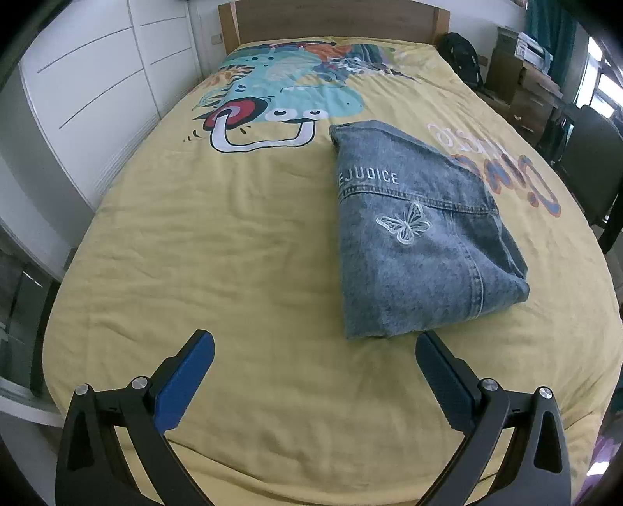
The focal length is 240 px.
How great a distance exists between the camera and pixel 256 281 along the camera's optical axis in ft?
0.974

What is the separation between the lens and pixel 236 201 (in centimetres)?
37.0

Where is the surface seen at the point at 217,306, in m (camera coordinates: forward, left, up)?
(0.281, 0.119, -0.056)

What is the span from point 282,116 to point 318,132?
132 mm

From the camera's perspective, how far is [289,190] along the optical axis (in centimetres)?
37.5

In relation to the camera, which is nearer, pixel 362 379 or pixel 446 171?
pixel 362 379

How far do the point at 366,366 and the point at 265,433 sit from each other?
0.436 feet

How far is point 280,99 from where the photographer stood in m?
0.591

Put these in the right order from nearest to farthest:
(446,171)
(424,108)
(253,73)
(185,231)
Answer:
(446,171) → (185,231) → (424,108) → (253,73)

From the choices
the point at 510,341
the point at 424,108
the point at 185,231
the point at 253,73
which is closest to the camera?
the point at 510,341

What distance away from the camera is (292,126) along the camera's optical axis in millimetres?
485

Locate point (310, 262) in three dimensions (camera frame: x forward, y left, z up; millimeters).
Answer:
(308, 3, -1)

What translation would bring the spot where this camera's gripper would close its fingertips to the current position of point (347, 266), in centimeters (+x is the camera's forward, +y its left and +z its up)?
(11.7, -3.6, 3.0)

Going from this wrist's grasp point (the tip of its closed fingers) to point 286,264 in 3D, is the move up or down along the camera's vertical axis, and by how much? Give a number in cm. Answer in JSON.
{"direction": "up", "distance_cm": 3.1}

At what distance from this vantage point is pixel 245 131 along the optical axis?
48.8 cm

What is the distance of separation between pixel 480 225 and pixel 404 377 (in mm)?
220

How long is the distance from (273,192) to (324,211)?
0.092 meters

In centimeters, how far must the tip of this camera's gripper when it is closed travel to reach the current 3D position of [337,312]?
14.8

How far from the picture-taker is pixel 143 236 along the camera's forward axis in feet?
1.144

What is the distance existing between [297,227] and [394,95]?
635 mm

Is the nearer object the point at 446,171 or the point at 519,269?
the point at 519,269

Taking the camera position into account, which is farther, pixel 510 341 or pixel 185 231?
pixel 185 231

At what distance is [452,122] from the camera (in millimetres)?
532

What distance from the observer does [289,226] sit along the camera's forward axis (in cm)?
33.8

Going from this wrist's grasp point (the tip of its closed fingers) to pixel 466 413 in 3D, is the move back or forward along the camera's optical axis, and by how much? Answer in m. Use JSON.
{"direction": "back", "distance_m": 0.075}

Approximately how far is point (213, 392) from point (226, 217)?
0.832 ft

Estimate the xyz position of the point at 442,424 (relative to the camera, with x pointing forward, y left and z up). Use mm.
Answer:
(195, -146, -184)
